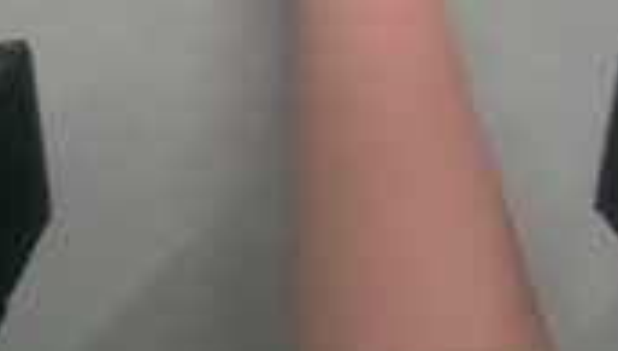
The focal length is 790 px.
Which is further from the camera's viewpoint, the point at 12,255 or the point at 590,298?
the point at 590,298

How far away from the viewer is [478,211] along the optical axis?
0.275 feet

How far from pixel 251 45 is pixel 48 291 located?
5.5 centimetres

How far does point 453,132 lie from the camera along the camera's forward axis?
0.090 meters

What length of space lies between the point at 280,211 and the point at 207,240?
0.012m

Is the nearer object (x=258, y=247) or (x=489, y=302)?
(x=489, y=302)

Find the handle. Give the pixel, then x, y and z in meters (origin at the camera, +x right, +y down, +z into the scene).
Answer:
[413, 251], at (0.010, 0.008, 0.079)

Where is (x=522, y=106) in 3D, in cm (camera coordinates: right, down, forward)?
(3.8, -1.2, 14.0)

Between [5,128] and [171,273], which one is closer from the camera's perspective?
[5,128]

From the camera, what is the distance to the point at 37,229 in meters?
0.099

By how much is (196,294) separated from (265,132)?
0.100ft

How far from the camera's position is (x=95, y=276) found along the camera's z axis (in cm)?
11.8

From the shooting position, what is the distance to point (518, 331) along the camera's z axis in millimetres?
76

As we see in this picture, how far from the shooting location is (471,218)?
8.3 centimetres

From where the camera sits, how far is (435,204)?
0.272 ft

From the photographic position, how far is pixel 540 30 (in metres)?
0.149

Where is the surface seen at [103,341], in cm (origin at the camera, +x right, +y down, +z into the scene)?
(-3.0, 2.4, 11.3)

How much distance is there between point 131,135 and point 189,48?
0.020 metres
